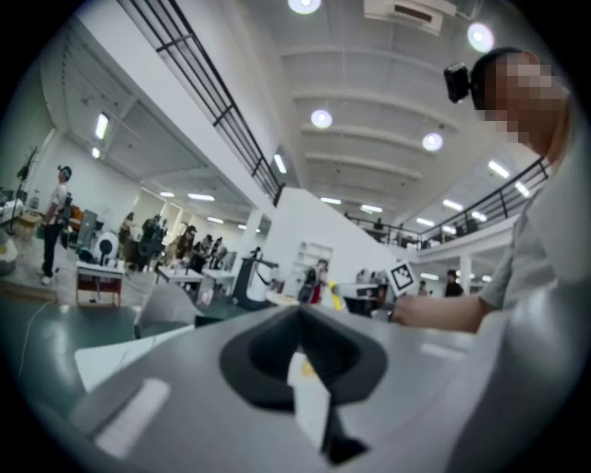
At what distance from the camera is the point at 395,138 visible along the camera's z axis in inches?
148.19

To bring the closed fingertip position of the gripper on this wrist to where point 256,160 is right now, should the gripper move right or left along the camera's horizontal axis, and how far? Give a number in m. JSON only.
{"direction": "left", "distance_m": 1.012}

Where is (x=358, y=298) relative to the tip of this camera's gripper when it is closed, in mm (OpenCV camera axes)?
(132, 85, 169)

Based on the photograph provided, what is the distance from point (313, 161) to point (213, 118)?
5.137 m

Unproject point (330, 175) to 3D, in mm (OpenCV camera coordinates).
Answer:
(1745, -3119, 6670)

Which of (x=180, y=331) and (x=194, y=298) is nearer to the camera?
(x=180, y=331)

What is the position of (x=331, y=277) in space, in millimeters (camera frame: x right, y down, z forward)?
(948, 1081, 3520)

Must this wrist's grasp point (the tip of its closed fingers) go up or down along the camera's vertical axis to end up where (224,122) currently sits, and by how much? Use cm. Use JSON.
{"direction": "up", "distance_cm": 215.2}

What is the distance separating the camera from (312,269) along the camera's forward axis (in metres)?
2.984

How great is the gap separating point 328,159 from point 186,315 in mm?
6643

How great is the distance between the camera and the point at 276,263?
3.676 meters

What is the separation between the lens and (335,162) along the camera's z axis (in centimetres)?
567.0

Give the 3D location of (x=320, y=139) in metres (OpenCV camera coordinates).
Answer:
(1.021, -3.987, 4.991)

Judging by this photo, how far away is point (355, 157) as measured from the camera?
528.1 cm

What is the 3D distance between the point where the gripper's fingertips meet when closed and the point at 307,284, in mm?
2950

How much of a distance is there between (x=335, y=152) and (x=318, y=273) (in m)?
5.244

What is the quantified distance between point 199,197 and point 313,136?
479.6 cm

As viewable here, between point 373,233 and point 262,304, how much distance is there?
179.28 inches

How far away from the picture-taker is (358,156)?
517.3cm

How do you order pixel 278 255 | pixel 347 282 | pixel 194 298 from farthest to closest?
pixel 278 255
pixel 347 282
pixel 194 298

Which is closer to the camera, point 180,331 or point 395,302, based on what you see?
point 395,302

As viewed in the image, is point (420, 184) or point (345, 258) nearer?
point (345, 258)

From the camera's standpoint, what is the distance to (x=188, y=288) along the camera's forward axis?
6.946 ft

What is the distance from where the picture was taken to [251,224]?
3.451 m

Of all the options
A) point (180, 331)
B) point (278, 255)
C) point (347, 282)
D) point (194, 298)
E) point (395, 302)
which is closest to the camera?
point (395, 302)

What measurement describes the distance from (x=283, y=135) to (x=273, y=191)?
5.973ft

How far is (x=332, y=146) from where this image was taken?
513.2 cm
